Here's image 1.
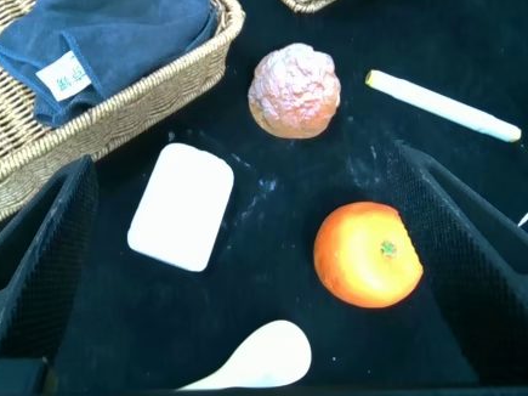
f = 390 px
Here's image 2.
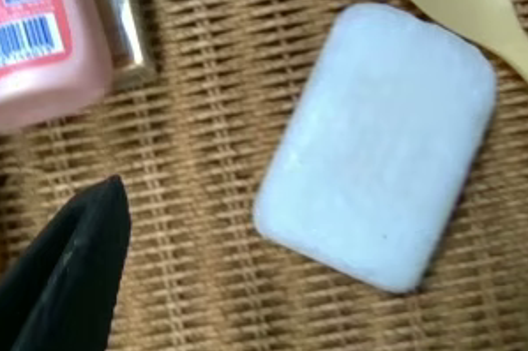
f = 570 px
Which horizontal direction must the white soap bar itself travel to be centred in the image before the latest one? right
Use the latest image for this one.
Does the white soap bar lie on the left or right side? right
